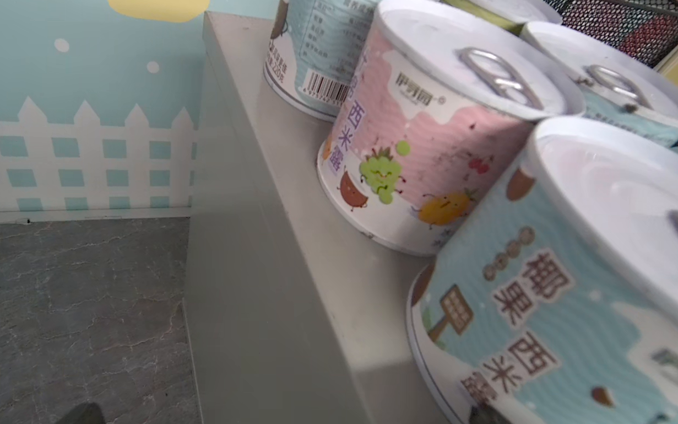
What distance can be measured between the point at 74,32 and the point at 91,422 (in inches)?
17.10

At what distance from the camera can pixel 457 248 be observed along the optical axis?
0.111 m

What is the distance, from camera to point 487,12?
193mm

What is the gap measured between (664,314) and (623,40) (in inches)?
22.29

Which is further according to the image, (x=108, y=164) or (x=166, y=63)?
(x=108, y=164)

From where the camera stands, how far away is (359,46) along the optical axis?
168 millimetres

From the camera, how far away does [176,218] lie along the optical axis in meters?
0.549

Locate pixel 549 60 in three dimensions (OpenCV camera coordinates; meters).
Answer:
(0.077, -0.053, 0.154)

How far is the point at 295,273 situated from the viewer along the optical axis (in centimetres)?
13.7

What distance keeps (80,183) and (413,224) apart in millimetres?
533

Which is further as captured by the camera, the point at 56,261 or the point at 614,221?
the point at 56,261

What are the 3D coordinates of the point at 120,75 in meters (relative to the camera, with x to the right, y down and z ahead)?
(-0.267, -0.156, 0.417)

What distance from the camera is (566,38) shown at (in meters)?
0.190

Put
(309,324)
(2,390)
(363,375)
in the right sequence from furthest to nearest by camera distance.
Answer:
(2,390), (309,324), (363,375)

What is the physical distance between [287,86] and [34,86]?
1.278 feet

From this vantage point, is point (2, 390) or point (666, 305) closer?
point (666, 305)

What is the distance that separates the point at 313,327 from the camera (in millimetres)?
126

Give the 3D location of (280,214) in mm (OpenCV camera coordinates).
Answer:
(-24, 1, 145)

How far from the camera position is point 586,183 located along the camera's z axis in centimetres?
9.2

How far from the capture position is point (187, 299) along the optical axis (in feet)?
1.402

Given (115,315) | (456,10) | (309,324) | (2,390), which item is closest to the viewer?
(309,324)

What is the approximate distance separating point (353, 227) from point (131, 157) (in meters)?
0.467
